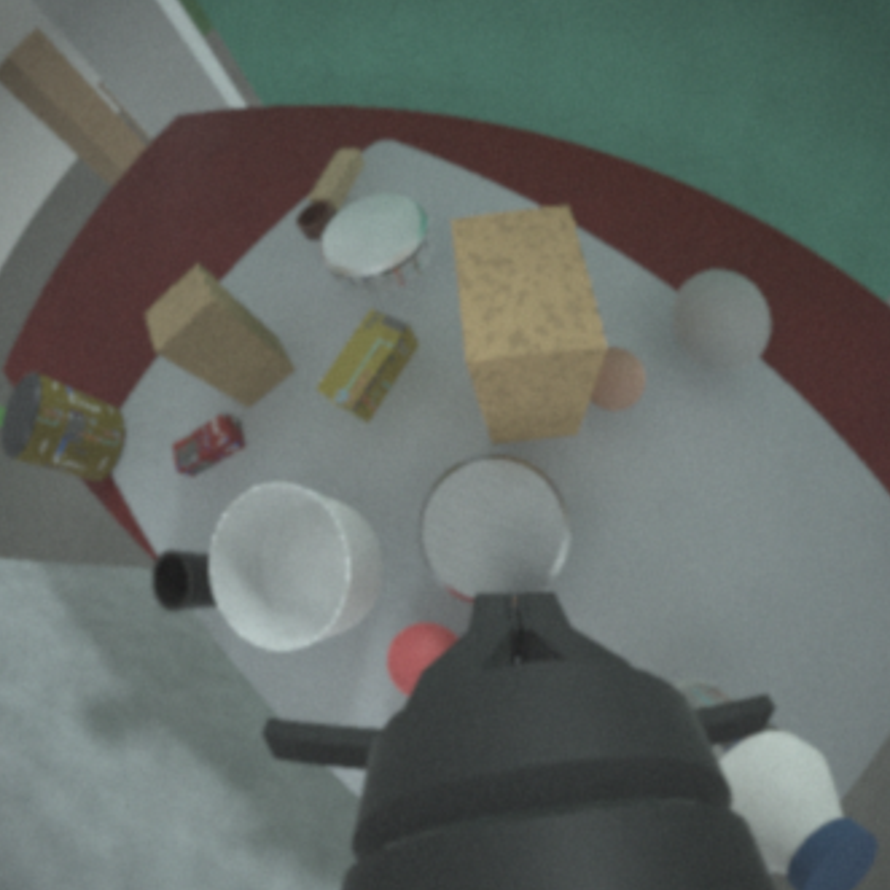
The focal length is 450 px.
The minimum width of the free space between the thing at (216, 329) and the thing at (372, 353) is 0.045 meters.
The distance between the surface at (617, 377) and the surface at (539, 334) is 0.097 meters.
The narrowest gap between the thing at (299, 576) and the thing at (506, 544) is 0.032 meters.
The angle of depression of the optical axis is 71 deg.
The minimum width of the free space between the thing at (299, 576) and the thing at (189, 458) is 0.063 meters.
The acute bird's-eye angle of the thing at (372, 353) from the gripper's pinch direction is 58 deg.
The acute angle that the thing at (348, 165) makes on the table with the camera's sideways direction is 74 deg.
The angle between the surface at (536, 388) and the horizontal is 90 deg.
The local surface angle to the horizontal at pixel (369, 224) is 0 deg.
